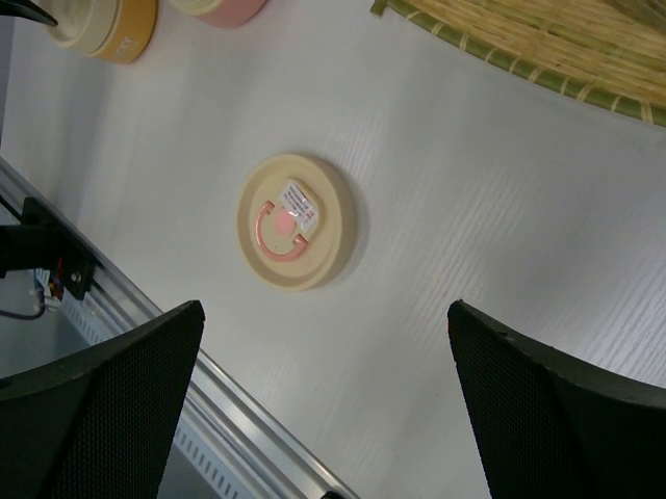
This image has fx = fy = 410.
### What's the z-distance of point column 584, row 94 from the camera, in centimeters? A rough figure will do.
It's roughly 22 centimeters from the lens.

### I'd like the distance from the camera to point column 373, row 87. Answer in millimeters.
About 304 millimeters from the camera.

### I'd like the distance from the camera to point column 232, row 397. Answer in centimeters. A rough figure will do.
Approximately 42 centimeters.

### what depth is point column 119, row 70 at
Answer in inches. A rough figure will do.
It's roughly 19 inches from the lens.

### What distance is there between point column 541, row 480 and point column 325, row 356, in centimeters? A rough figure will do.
approx 27 centimeters

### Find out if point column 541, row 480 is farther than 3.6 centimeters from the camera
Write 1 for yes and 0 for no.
1

